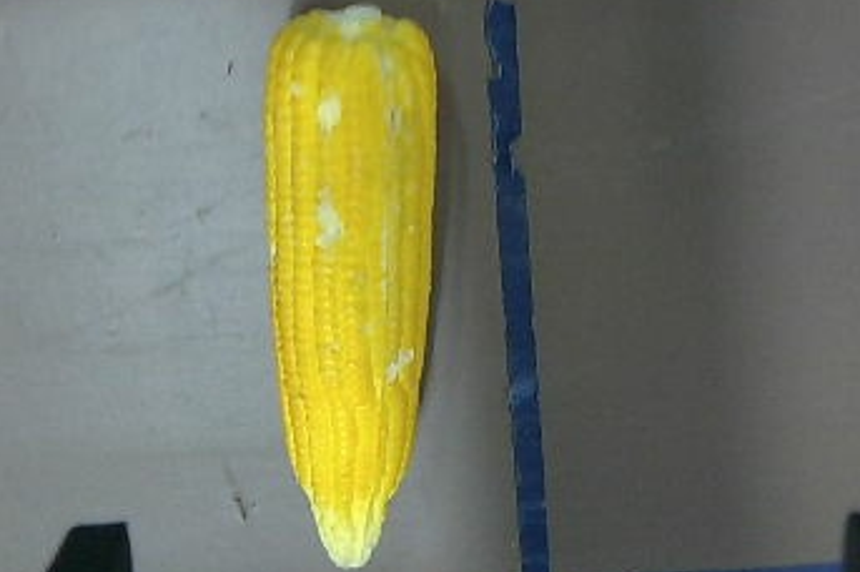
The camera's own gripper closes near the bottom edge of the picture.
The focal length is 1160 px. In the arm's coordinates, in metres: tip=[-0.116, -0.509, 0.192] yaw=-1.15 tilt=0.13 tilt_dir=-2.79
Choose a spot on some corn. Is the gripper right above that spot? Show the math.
Corn: pixel (349, 89)
Spot straight below the gripper: (439, 174)
Gap right in the picture ~ -0.025 m
Gap up in the picture ~ 0.029 m
Picture right, in the arm's axes = (cos(yaw), sin(yaw)) = (cos(-1.15), sin(-1.15)) = (0.408, -0.913)
Picture up, in the arm's axes = (-sin(yaw), cos(yaw)) = (0.913, 0.408)
Move = gap right * picture right + gap up * picture up = -0.025 * (0.408, -0.913) + 0.029 * (0.913, 0.408) = (0.016, 0.035) m
Goal = tip + move = (-0.116, -0.509) + (0.016, 0.035) = (-0.100, -0.474) m
Length of the move = sqrt(0.016**2 + 0.035**2) = 0.038 m
Lined up (within 0.02 m)? 0.038 >= 0.02, so no
